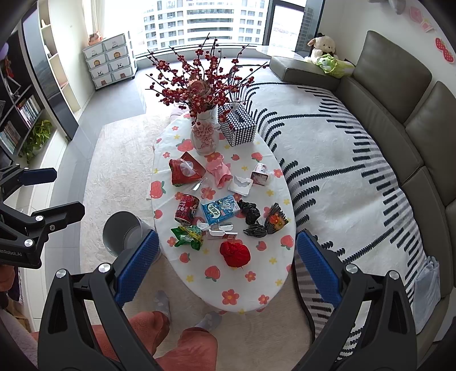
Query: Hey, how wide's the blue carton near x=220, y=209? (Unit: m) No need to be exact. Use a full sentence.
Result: A grasp on the blue carton near x=220, y=209 requires a jaw opening of about 0.07 metres.
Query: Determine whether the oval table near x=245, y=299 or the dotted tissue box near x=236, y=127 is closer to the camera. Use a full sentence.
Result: Of the oval table near x=245, y=299 and the dotted tissue box near x=236, y=127, nearest the camera position is the oval table.
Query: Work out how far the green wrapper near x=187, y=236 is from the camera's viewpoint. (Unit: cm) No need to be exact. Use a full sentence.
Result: The green wrapper near x=187, y=236 is at a depth of 51 centimetres.
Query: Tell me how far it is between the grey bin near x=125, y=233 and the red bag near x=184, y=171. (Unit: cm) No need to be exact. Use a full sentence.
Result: The grey bin near x=125, y=233 and the red bag near x=184, y=171 sit about 60 centimetres from each other.
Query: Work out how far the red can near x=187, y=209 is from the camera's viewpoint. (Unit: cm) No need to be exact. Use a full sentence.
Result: The red can near x=187, y=209 lies at roughly 55 centimetres from the camera.
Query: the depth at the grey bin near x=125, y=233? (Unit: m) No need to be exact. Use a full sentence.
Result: The camera is separated from the grey bin near x=125, y=233 by 0.87 metres.
